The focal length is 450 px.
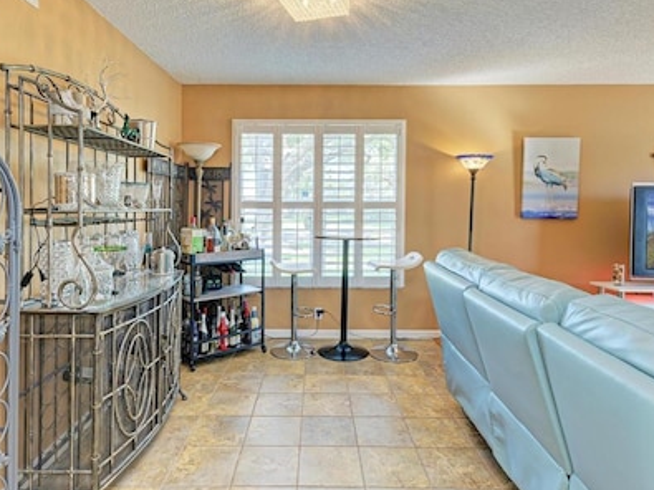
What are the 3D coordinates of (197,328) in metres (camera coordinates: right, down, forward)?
(-1.06, 0.67, 3.75)

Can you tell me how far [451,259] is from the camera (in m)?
2.73

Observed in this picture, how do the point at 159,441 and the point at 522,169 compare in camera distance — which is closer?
the point at 159,441

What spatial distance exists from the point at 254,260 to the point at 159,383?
1864 mm

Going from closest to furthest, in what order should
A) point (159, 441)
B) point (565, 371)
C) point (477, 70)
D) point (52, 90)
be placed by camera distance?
point (565, 371)
point (52, 90)
point (159, 441)
point (477, 70)

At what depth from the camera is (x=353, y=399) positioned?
3182mm

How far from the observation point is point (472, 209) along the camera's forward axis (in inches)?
170

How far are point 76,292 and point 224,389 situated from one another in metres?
1.61

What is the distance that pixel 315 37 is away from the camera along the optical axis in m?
3.03

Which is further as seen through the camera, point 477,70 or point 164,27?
point 477,70

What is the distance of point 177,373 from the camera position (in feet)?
9.90

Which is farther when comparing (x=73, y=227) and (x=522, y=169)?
(x=522, y=169)

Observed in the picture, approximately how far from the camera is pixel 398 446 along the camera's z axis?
2615mm

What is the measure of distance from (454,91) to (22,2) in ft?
11.8

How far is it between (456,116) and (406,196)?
3.00ft

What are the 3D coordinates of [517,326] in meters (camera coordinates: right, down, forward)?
(0.69, 0.29, 1.69)

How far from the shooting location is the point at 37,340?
2036mm

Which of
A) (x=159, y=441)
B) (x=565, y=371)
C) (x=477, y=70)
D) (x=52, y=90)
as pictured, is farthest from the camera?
(x=477, y=70)

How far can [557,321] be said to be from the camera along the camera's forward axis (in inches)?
64.4

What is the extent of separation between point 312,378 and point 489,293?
186 centimetres

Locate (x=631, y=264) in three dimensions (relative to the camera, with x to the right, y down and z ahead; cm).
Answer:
(267, 15, 405)

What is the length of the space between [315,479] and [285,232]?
2.54 m

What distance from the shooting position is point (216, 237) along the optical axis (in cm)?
389
